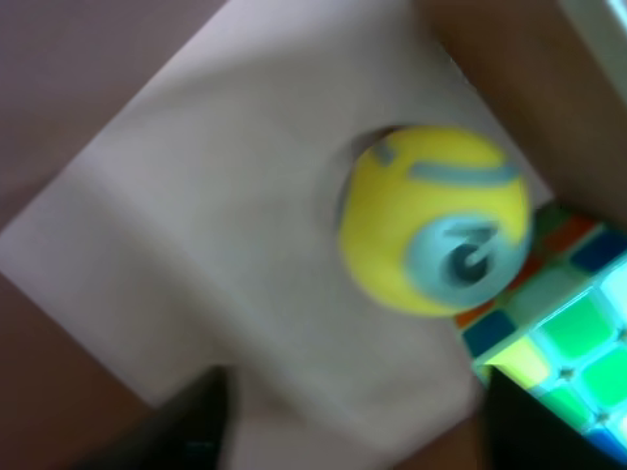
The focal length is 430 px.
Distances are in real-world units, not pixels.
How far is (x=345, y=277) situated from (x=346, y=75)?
7.6cm

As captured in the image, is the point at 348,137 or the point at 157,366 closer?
the point at 348,137

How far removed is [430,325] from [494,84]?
96mm

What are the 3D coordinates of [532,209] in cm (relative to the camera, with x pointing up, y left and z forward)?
(1.0, -8.3, 15.3)

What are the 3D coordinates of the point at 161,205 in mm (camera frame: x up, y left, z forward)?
(11, 59, 169)

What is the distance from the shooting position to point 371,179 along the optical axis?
115 mm

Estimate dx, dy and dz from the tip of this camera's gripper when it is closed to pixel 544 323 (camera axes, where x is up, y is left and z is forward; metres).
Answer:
(0.011, -0.053, 0.012)

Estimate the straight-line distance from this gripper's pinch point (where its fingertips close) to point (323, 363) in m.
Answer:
0.088

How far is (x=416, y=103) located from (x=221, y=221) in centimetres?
8.6

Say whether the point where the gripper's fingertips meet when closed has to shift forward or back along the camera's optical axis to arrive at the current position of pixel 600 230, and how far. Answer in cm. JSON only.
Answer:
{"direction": "forward", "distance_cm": 2.2}

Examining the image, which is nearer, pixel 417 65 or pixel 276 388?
pixel 417 65

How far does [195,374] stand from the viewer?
0.617 feet

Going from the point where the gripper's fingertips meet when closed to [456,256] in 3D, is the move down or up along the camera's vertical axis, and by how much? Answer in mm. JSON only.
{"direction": "up", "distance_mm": 29}

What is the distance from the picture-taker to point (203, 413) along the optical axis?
7.8 centimetres

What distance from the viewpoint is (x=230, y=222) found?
168 millimetres

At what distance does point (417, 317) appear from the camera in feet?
0.562

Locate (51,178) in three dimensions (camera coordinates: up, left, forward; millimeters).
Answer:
(22, 99, 168)

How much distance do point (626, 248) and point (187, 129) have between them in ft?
0.478

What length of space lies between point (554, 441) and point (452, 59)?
0.414 feet

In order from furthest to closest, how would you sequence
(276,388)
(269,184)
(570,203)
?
(276,388) > (269,184) > (570,203)

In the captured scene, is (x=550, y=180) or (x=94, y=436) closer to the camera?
(x=550, y=180)

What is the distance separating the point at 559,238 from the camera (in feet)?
0.418

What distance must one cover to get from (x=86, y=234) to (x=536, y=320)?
16.5cm

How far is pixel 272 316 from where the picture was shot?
177 millimetres

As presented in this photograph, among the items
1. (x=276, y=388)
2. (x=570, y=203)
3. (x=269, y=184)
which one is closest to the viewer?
(x=570, y=203)

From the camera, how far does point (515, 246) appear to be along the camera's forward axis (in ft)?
0.348

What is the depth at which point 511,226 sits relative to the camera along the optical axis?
105mm
